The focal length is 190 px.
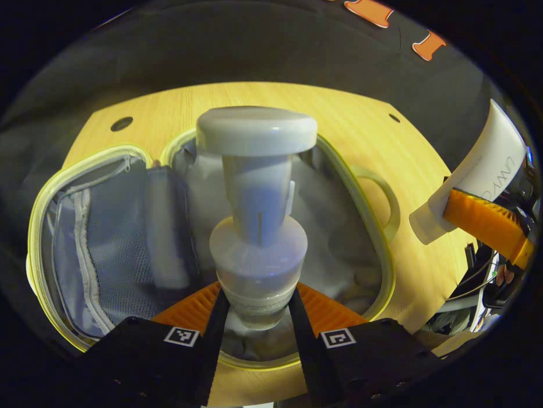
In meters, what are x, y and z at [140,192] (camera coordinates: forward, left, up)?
(0.165, 0.142, 0.015)

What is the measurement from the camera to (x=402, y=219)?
28.3 centimetres

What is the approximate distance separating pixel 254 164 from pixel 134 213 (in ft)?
0.57

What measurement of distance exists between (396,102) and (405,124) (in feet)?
0.62

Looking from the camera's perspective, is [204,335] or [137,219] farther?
[137,219]

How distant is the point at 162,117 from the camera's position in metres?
0.30

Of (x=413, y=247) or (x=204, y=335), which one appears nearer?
(x=204, y=335)

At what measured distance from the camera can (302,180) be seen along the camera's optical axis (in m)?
0.26

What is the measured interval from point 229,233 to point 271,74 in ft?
1.71

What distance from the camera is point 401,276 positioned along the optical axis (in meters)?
0.23

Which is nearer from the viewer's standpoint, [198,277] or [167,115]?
[198,277]

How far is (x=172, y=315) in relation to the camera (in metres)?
0.08

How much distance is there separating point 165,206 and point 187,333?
132 mm

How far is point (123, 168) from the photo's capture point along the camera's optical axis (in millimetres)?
178

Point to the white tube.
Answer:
[490, 160]

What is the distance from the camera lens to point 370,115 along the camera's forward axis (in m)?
0.46

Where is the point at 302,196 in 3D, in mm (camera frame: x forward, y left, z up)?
(248, -42, 11)

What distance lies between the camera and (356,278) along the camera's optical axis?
18.3 cm
